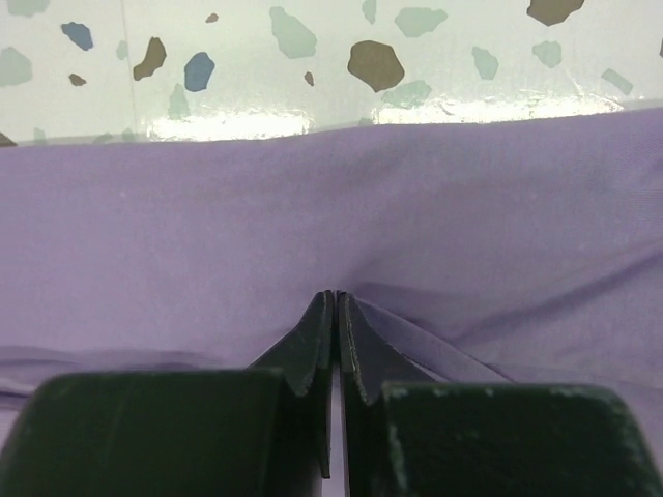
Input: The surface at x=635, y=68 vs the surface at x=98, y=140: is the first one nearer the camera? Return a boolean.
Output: True
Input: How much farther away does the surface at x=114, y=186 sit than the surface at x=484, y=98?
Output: 1.2 inches
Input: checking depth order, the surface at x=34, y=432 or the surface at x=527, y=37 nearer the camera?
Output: The surface at x=34, y=432
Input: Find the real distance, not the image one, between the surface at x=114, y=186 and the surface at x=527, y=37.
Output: 6.7 inches
